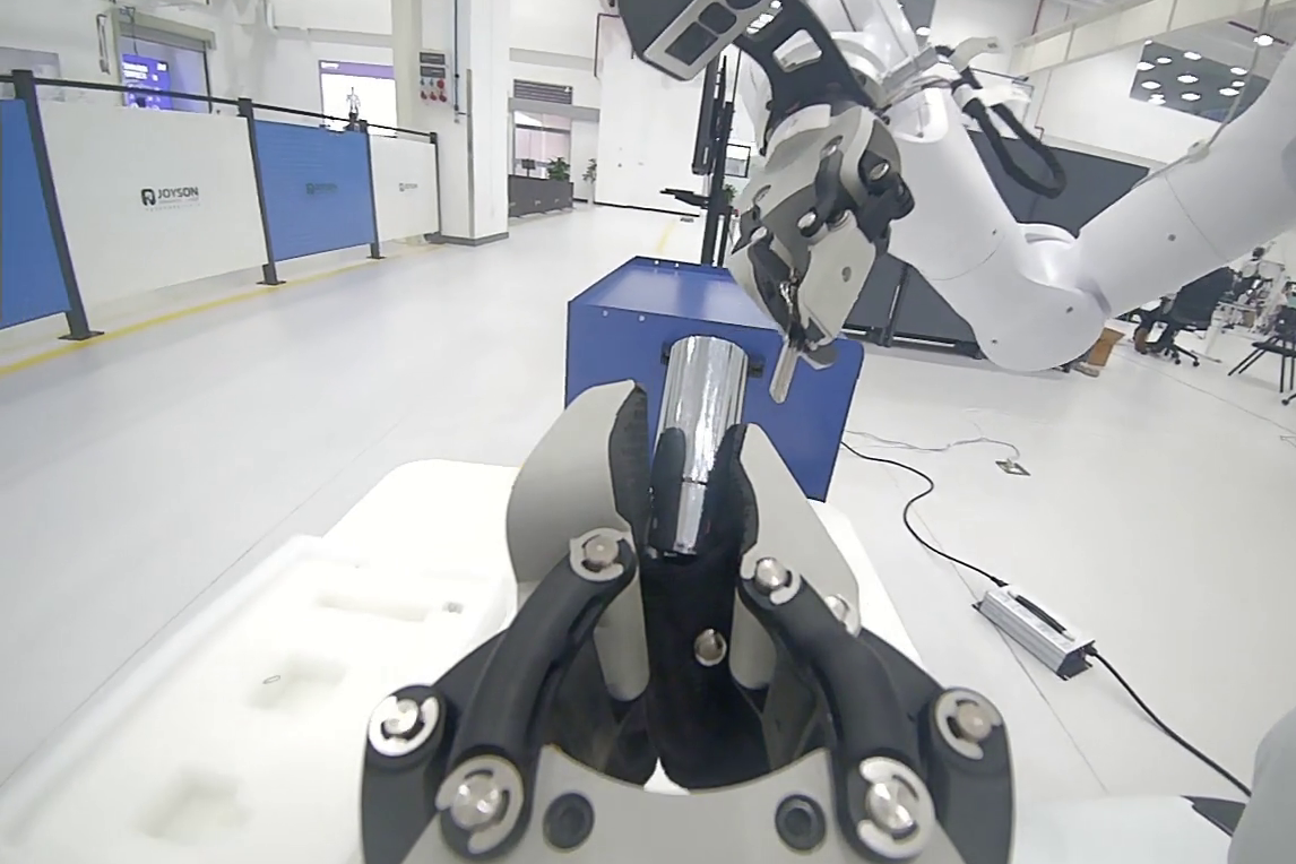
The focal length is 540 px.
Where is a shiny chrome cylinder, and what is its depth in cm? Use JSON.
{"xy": [706, 379], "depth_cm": 12.0}
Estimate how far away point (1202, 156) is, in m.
0.34
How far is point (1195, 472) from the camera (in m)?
2.78
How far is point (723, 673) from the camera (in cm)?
10.8
